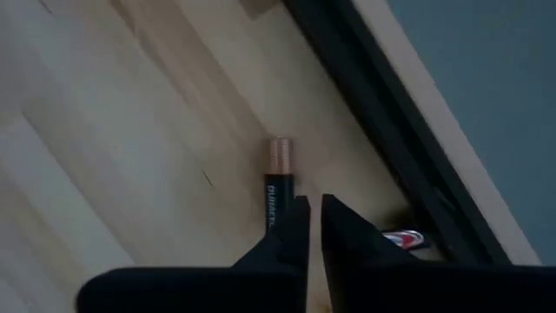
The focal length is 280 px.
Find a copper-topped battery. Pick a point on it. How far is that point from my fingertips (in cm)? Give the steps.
Where the fingertips would meet: at (307, 205), depth ≈ 10.9 cm
Copper-topped battery: at (281, 144), depth ≈ 13.1 cm
Ahead = object depth - fingertip depth = 13.1 - 10.9 = 2.2 cm
Right of the fingertips ≈ -1.0 cm
Down from the fingertips ≈ -2.4 cm
Total distance = √(ahead² + right² + down²) = √(2.2² + (-1.0)² + (-2.4)²) = 3.4 cm
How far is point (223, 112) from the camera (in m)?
0.135
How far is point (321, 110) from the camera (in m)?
0.134
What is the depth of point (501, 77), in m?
0.132
